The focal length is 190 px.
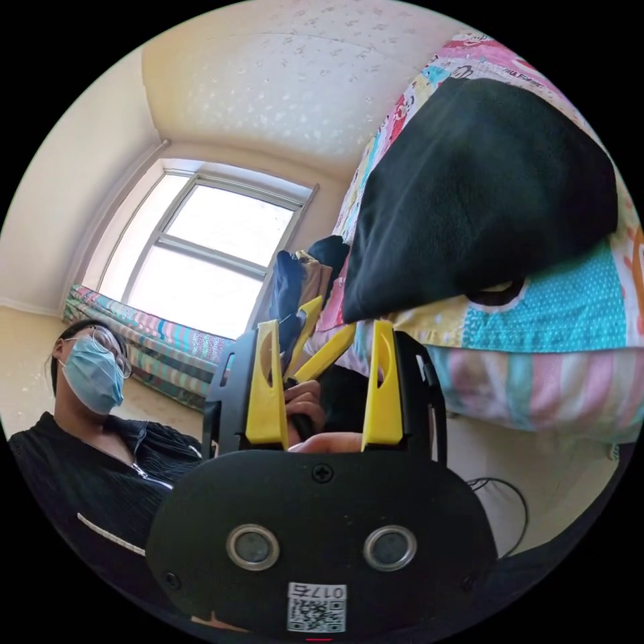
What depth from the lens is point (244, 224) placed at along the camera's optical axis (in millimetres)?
1471

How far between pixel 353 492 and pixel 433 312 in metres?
0.142

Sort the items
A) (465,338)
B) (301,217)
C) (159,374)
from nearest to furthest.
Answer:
(465,338), (159,374), (301,217)

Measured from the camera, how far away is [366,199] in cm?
28.4

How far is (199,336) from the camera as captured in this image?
1.125m

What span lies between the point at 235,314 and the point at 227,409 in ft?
4.825

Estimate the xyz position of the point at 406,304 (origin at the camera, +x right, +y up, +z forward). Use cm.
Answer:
(7.9, 2.2, 16.3)

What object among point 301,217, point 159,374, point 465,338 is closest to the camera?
point 465,338

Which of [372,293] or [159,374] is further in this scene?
[159,374]

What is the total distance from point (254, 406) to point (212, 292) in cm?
157.0

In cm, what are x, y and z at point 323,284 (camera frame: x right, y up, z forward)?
(0.6, 12.7, 53.5)

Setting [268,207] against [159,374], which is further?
[268,207]

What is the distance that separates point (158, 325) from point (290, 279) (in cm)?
115.1

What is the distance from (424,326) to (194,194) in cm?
227.3

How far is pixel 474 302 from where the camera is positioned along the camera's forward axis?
100 mm

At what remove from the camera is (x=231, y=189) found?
4.714 feet

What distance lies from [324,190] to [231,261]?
1.056 metres

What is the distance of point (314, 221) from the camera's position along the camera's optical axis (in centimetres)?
143.2

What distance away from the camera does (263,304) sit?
1360 millimetres

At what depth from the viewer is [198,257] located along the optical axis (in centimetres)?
133.0

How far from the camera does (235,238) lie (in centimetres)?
143.6

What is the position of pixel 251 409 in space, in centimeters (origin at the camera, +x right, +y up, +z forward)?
(-2.8, -3.2, 6.7)

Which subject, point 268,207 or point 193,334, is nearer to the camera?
point 193,334
